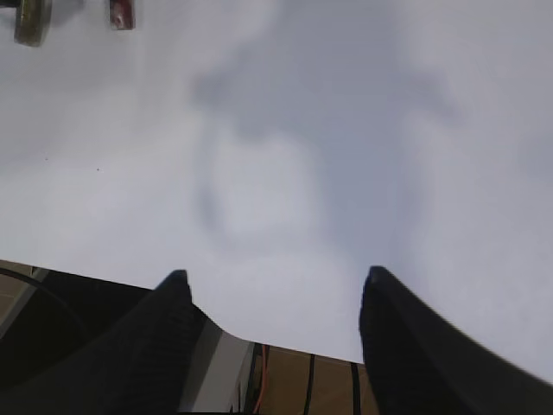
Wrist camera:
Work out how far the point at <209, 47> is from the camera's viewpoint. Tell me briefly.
Around 29.7 cm.
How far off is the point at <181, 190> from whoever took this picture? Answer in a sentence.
That's 31.1 cm.
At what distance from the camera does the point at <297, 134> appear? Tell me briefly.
Somewhere near 30.4 cm.
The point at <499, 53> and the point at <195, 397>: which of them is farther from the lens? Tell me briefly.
The point at <195, 397>, by depth.
